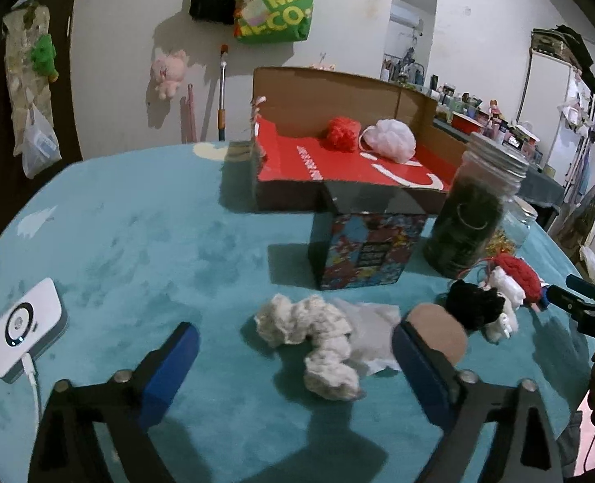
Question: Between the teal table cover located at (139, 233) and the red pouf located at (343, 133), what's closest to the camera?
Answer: The teal table cover is nearer.

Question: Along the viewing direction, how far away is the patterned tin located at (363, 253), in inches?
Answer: That's 6 inches.

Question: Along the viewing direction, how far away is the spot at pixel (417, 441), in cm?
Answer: Approximately 9 centimetres.

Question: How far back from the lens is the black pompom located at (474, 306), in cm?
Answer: Approximately 14 centimetres.

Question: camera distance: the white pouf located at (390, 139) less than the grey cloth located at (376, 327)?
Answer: No

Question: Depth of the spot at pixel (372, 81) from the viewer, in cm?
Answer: That's 38 centimetres.

